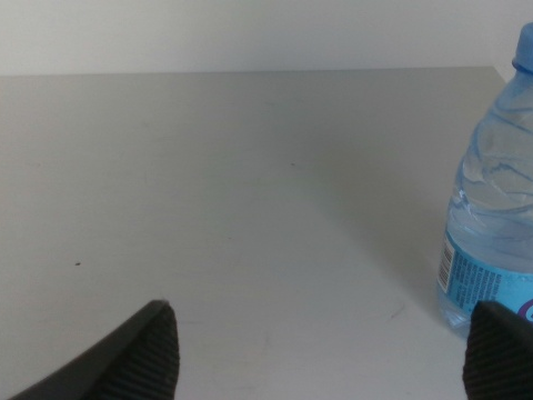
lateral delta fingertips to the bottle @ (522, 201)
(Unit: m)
My estimate is 0.091 m to the right.
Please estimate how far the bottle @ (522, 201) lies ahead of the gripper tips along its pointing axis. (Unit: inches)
Around 4.2 in to go.
